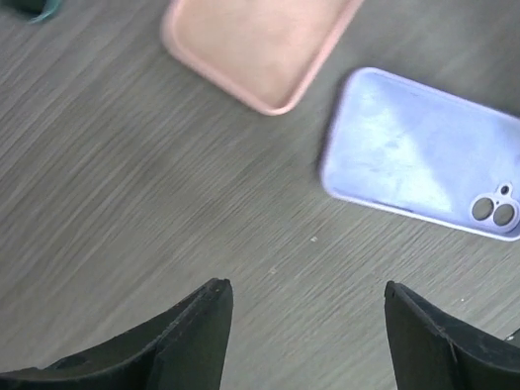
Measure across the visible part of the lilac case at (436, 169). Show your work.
Physical span: about 7.7 cm
Edge pixels: (419, 218), (461, 99)
Span in the image = sqrt((461 - 419)^2 + (218 - 99)^2) = 126 px
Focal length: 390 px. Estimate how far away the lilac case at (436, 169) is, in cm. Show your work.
Depth = focal length * physical span / span in the image = 390 * 7.7 / 126 = 23.8 cm
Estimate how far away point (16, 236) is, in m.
0.223
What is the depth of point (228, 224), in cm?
24.2
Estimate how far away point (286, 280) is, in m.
0.262
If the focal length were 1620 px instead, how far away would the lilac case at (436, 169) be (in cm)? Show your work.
Depth = focal length * physical span / span in the image = 1620 * 7.7 / 126 = 99.0 cm
